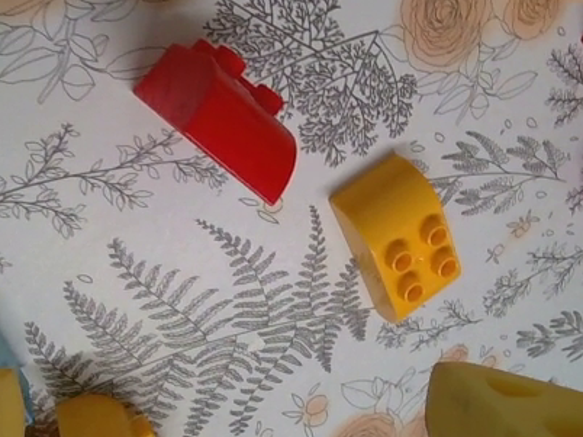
The lateral offset of the yellow brick located at <398, 234> from the gripper fingertips is 63 mm to the right.
Before approaching the curved red brick located at <216, 118>, the arm must first move 1 mm to the left and 29 mm up.
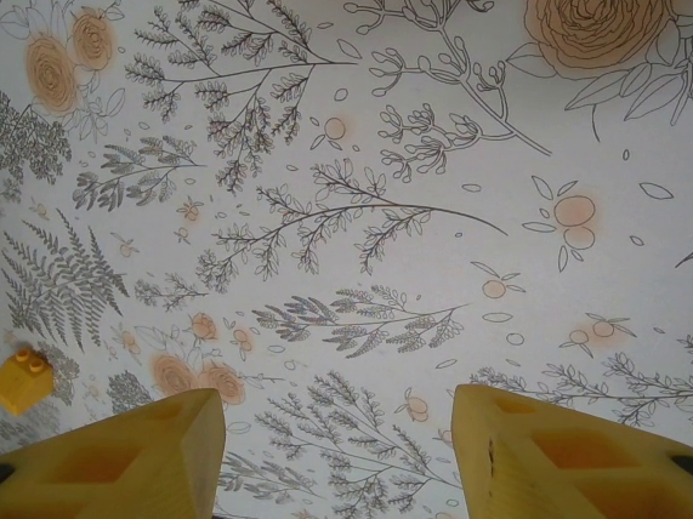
The lateral offset of the loose yellow lego located at <21, 381> from the gripper fingertips is 237 mm to the left.
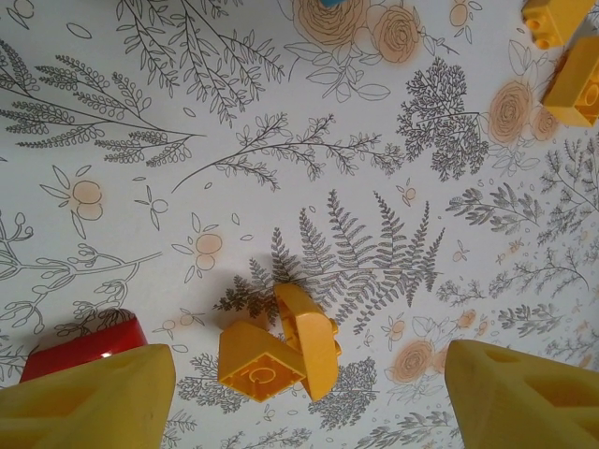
The lateral offset of the red brick located at <82, 340> from the gripper fingertips is 104 mm to the left.
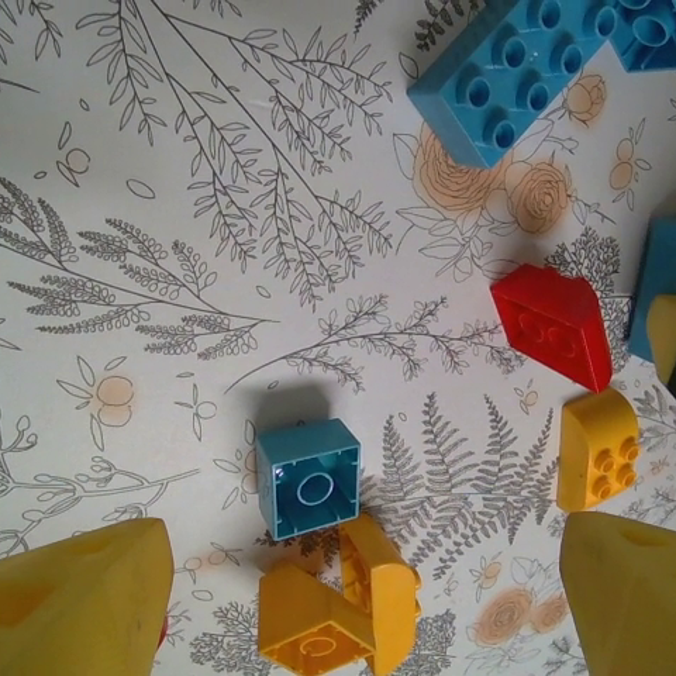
The lateral offset of the red brick located at <552, 324> from the gripper fingertips is 69 mm to the right.
